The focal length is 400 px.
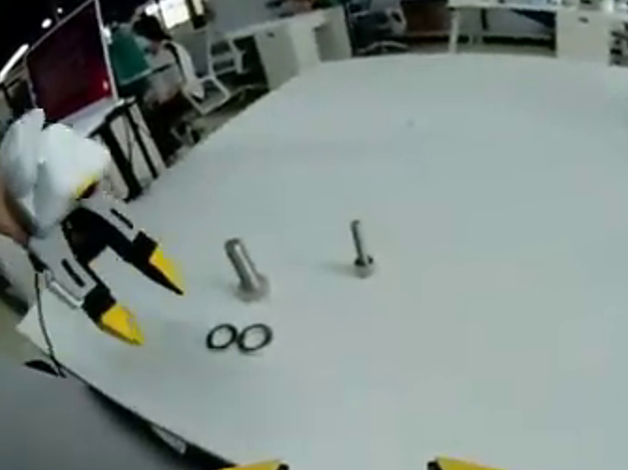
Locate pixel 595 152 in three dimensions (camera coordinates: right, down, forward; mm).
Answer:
(413, -139, 480)

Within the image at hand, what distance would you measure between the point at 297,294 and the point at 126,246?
0.568 ft

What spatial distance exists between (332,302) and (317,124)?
0.499 meters

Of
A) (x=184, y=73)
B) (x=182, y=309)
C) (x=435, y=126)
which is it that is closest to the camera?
(x=182, y=309)

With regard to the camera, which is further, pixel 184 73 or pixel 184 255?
pixel 184 73

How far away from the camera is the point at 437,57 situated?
3.506 feet

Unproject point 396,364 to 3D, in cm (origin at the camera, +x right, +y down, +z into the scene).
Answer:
(6.5, 10.2, 29.8)

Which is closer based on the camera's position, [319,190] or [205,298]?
[205,298]

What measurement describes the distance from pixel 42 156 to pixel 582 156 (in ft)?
2.049

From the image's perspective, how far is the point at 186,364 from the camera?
0.359m

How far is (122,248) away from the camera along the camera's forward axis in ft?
1.053

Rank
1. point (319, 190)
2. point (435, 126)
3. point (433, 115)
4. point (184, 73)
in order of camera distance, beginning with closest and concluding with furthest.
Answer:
point (319, 190)
point (435, 126)
point (433, 115)
point (184, 73)

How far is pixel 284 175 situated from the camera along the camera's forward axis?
0.627 meters

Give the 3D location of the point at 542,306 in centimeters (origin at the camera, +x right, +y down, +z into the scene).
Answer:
(19.7, 5.7, 30.0)

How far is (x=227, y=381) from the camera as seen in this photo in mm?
331

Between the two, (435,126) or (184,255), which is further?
(435,126)

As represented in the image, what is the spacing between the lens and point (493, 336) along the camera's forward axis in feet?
0.960

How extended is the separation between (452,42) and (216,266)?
322.2 centimetres

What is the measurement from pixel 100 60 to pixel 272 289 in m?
0.654

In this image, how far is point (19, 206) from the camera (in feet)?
0.751

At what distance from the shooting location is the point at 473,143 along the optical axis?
567mm

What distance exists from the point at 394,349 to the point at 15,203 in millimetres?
318

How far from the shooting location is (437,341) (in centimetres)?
30.5
